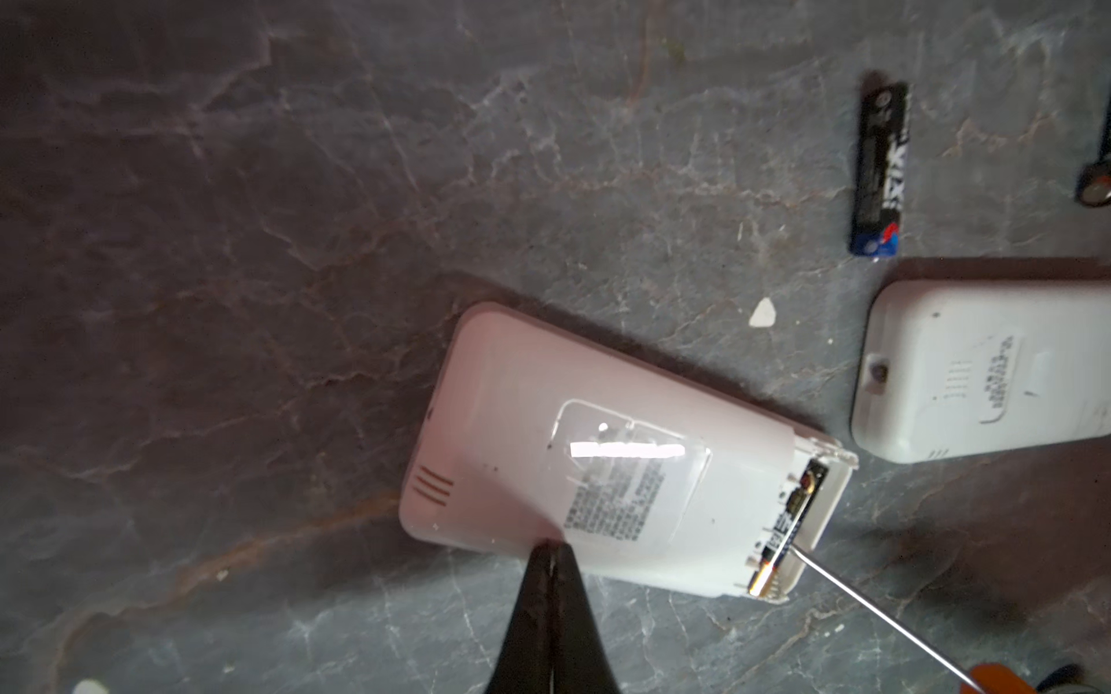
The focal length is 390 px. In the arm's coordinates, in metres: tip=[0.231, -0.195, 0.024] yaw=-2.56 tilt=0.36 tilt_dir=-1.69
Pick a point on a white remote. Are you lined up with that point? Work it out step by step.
White remote: pixel (540, 457)
Going straight down, the gripper lands at: (532, 524)
Offset right in the picture ≈ -0.001 m
Offset up in the picture ≈ 0.027 m
Picture right, in the arm's axes = (cos(yaw), sin(yaw)) = (cos(-2.56), sin(-2.56)) = (-0.836, -0.549)
Picture up, in the arm's axes = (-sin(yaw), cos(yaw)) = (0.549, -0.836)
Move = offset right × picture right + offset up × picture up = -0.001 × (-0.836, -0.549) + 0.027 × (0.549, -0.836) = (0.016, -0.022) m
Target = tip + move = (0.231, -0.195) + (0.016, -0.022) = (0.247, -0.217) m
Length of the move = √(0.016² + (-0.022)²) = 0.027 m
Lined up (within 0.02 m)? 0.027 ≥ 0.02, so no
